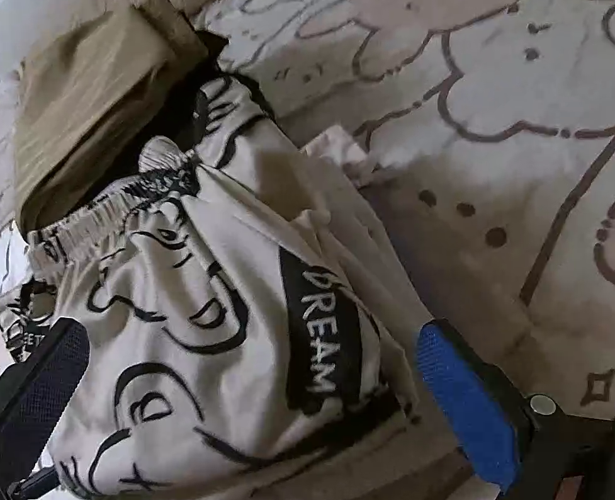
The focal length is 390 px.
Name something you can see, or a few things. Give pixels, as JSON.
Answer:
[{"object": "printed garment", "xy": [226, 312]}]

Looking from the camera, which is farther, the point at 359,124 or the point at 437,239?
the point at 359,124

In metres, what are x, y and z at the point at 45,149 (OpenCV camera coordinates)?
(-0.275, -0.102, 0.331)

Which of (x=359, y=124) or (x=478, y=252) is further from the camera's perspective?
(x=359, y=124)

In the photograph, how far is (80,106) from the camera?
0.341 metres

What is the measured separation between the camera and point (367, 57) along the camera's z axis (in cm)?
51.9

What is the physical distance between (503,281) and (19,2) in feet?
4.519

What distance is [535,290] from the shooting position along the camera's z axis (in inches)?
12.17

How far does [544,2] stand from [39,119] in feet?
2.557

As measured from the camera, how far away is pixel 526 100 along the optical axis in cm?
40.6

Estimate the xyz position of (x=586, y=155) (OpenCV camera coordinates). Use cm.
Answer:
(31.8, -9.3, 34.5)

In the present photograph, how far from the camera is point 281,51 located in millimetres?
584

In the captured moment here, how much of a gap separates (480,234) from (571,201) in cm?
11.0

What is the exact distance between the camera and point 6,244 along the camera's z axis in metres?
0.663

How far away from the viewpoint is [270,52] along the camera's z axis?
59.2 cm

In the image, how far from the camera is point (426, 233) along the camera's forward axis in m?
0.371

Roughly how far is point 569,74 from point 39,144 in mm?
677

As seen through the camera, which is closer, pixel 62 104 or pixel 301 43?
pixel 62 104
